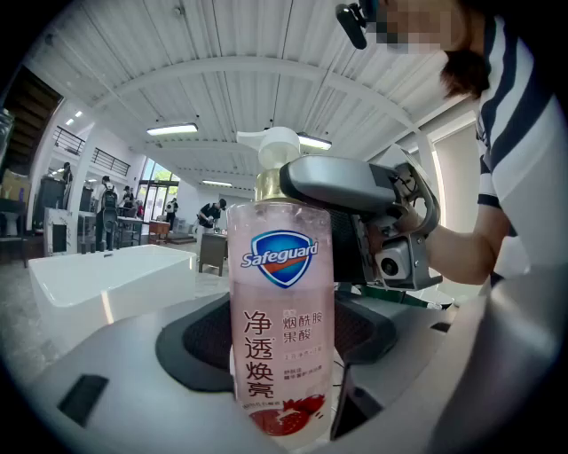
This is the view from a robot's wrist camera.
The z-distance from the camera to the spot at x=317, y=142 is 6.3 feet.
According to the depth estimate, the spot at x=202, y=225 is 10.3 feet from the camera.
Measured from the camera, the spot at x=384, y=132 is 5.3 feet away.
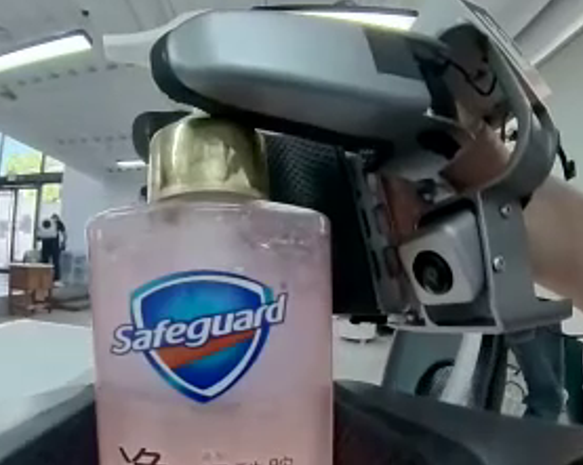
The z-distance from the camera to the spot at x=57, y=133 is 12.5 feet.
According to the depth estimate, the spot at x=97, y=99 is 10.2 feet from the camera.
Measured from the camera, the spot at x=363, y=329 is 12.1 feet away.
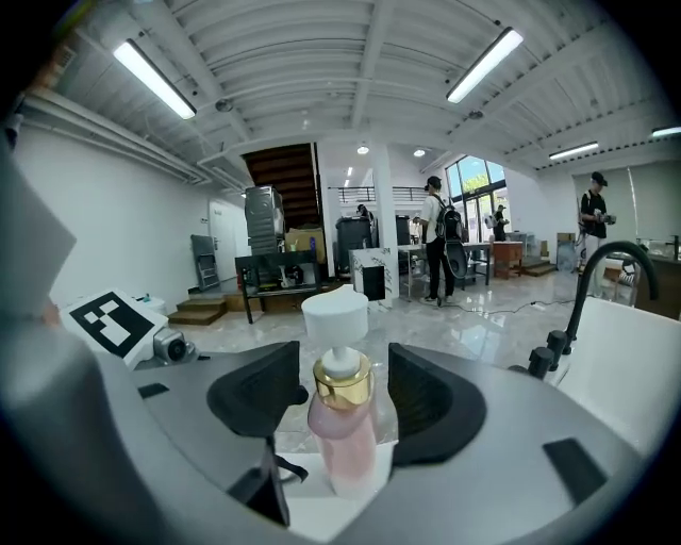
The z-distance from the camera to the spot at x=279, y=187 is 10.0 feet.
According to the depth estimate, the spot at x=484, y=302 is 5.5 feet from the camera.
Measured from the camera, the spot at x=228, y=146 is 6.5 feet away.
